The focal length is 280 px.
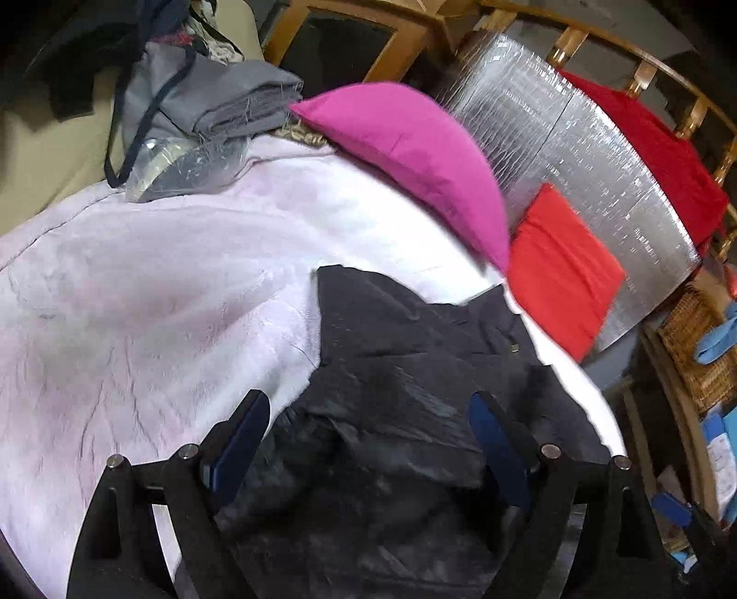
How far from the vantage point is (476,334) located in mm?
355

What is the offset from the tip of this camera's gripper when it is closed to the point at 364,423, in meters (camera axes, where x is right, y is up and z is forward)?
(-0.002, -0.030, 0.033)

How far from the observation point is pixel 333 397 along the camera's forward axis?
0.549 feet

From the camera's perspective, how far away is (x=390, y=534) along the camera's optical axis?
5.59 inches

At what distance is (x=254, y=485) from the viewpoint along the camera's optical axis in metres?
0.12

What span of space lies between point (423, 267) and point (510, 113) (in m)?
0.61

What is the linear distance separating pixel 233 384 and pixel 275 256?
160 mm

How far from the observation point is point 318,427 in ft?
0.51

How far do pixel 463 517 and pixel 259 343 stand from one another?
0.687 ft

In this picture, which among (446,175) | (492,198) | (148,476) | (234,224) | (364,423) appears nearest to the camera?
(148,476)

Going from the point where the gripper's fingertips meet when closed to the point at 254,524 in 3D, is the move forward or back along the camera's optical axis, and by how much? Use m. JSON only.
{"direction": "back", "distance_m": 0.023}

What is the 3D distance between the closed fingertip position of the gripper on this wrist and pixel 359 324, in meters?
0.10

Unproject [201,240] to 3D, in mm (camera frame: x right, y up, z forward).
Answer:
(-176, 81, 255)

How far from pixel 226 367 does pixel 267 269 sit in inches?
4.64

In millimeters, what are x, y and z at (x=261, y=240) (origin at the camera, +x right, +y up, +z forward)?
(-123, 89, 304)

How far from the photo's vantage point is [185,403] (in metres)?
0.15

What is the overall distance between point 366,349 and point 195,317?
137 mm

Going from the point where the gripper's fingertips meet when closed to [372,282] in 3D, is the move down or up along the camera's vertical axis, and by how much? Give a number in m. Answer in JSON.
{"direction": "up", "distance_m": 0.072}

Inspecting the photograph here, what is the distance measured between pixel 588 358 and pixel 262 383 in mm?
1100

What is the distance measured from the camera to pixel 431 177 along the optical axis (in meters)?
0.34

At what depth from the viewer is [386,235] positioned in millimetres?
387

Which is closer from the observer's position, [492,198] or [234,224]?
[234,224]

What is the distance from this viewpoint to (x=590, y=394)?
53.1 centimetres

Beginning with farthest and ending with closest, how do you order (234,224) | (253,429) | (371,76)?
(371,76)
(234,224)
(253,429)

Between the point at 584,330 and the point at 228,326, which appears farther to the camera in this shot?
the point at 584,330

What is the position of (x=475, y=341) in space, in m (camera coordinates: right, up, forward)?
(0.138, -0.031, 0.346)
